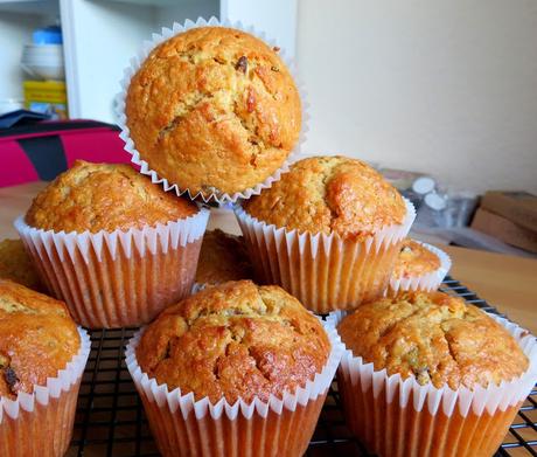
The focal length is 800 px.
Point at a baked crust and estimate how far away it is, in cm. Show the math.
Position in the image: (235, 344)
Edge pixels: (137, 348), (326, 339)
Span in the image = sqrt((326 - 137)**2 + (348 - 339)**2) = 189 px
Actual span ~ 6.3 cm
Depth = focal length * actual span / span in the image = 800 * 6.3 / 189 = 26.7 cm
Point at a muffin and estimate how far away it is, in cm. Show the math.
Position in the image: (113, 243)
Edge pixels: (29, 208), (193, 278)
Span in the image = sqrt((193 - 29)**2 + (278 - 208)**2) = 178 px
Actual span ~ 6.8 cm
Depth = focal length * actual span / span in the image = 800 * 6.8 / 178 = 30.6 cm
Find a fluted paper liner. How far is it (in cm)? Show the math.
Position in the image: (147, 166)
Edge pixels: (128, 66), (287, 166)
Span in the image = sqrt((287 - 128)**2 + (166 - 66)**2) = 188 px
Actual span ~ 7.3 cm
Depth = focal length * actual span / span in the image = 800 * 7.3 / 188 = 31.1 cm
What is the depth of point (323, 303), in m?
0.33
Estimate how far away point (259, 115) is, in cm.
29.0
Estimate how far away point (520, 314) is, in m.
0.38
